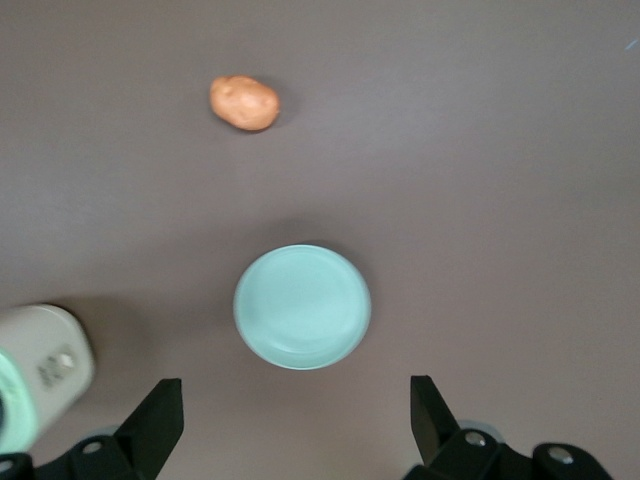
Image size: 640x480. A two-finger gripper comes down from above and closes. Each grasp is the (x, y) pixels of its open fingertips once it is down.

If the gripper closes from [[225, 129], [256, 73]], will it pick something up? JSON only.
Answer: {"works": true}

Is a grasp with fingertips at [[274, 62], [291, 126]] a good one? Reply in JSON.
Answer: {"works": false, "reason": "slips"}

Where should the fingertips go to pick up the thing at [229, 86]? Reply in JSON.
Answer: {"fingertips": [[233, 133], [257, 74]]}

